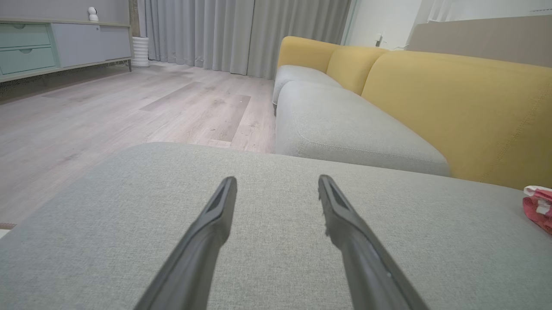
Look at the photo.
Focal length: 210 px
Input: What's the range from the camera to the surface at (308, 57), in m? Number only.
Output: 2.623
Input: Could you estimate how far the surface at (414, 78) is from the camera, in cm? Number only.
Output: 102.1
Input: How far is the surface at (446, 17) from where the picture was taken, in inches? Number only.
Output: 57.3
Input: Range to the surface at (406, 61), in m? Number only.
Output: 1.132
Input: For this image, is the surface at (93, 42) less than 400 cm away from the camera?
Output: Yes.
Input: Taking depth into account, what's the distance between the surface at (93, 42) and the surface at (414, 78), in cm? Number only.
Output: 257.5
